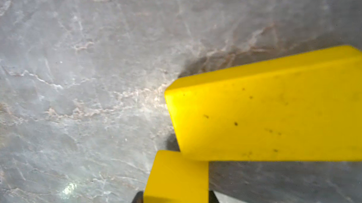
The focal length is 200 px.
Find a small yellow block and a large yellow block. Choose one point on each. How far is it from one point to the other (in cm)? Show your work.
Small yellow block: pixel (177, 174), depth ≈ 8.7 cm
Large yellow block: pixel (271, 108), depth ≈ 6.3 cm
Difference across the image ≈ 4.1 cm
Depth difference = 8.7 - 6.3 = 2.4 cm
Distance = √(difference across the image² + depth difference²) = √(4.1² + 2.4²) = 4.8 cm
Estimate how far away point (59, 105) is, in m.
0.125
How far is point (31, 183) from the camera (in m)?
0.181
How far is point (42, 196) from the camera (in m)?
0.182
